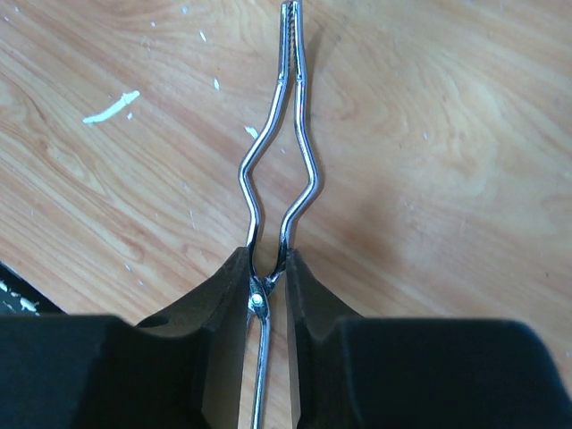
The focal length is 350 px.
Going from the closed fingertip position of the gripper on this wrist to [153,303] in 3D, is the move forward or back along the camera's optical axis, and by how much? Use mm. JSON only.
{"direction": "forward", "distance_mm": 24}

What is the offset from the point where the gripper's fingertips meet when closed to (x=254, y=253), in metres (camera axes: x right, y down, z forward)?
(-0.007, -0.001, 0.007)

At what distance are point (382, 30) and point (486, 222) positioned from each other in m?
0.083

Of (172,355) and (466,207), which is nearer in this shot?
(172,355)

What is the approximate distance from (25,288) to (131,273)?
2.87 inches

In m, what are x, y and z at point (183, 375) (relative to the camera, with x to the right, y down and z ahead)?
(-0.015, 0.025, 0.052)

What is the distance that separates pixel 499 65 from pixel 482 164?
0.036 m

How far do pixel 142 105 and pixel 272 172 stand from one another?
0.069m

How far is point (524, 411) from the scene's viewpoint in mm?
29

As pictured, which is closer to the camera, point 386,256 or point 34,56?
point 386,256

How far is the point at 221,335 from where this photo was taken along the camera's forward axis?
7.2 cm

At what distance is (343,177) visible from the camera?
143 millimetres

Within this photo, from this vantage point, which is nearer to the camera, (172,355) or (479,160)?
(172,355)

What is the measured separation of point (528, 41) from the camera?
0.121 meters

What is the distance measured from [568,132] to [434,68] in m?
0.052

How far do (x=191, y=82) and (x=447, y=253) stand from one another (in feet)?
0.424

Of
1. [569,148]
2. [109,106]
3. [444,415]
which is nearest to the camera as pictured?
[444,415]

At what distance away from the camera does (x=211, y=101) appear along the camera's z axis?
152 millimetres

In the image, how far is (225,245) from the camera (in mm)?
159

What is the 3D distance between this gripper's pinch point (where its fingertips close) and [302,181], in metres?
0.035

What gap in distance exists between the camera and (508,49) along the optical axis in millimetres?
123

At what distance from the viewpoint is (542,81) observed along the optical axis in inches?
4.80

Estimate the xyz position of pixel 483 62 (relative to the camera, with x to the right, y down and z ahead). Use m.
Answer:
(0.073, -0.055, 0.125)

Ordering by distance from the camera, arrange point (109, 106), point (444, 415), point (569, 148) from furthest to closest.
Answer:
point (109, 106) → point (569, 148) → point (444, 415)

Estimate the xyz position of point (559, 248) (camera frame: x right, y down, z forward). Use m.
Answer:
(0.103, 0.014, 0.128)

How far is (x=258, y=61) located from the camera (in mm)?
144

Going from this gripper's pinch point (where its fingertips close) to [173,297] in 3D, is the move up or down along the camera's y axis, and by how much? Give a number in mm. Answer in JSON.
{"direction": "down", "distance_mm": 22}
